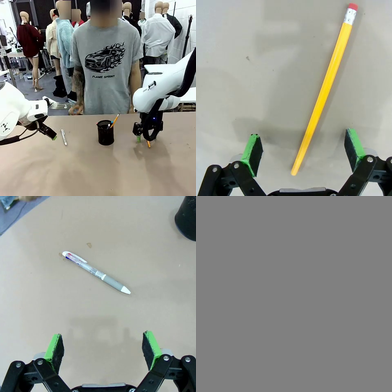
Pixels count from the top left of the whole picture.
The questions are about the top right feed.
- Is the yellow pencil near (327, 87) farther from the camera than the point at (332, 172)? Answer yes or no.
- No
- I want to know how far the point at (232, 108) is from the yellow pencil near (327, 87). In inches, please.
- Somewhere around 3.6in.
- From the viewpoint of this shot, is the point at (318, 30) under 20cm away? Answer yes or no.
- Yes
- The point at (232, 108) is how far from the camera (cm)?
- 13.7cm or so.
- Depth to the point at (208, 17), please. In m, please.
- Roughly 0.101m from the viewpoint.
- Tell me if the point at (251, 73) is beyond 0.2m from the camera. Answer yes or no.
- No
